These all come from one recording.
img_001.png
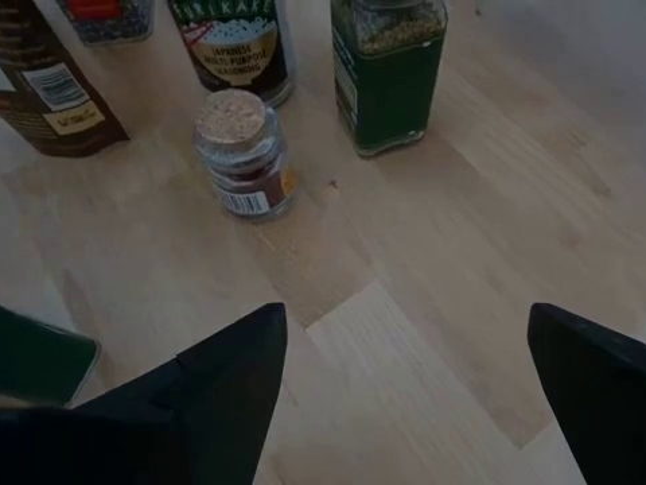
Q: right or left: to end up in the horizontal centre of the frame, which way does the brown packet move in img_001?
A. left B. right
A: B
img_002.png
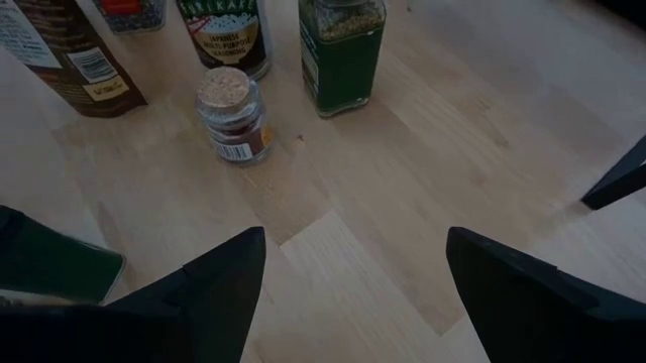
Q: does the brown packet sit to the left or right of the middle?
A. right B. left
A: B
